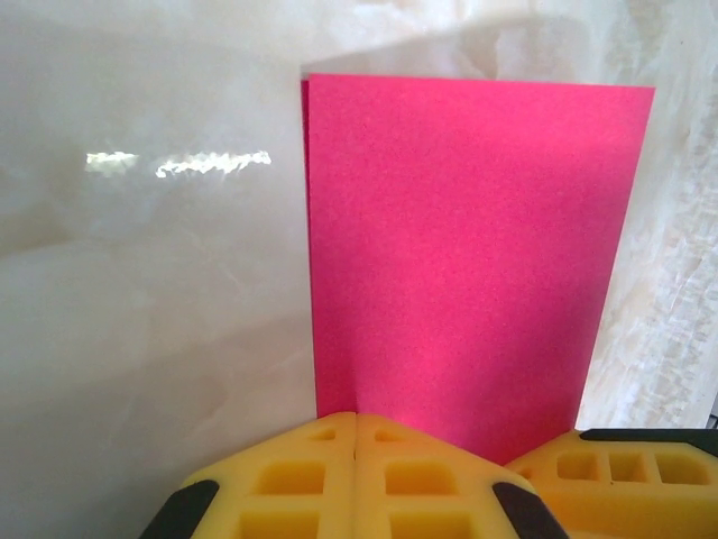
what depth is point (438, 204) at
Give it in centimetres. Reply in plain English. Point (438, 204) sits about 8.8 cm away.
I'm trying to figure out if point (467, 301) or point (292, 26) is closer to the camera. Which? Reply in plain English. Point (292, 26), by the look of it.
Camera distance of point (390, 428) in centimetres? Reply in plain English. Estimated at 8.2 cm.
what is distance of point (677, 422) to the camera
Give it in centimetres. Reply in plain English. Around 37.8 cm.
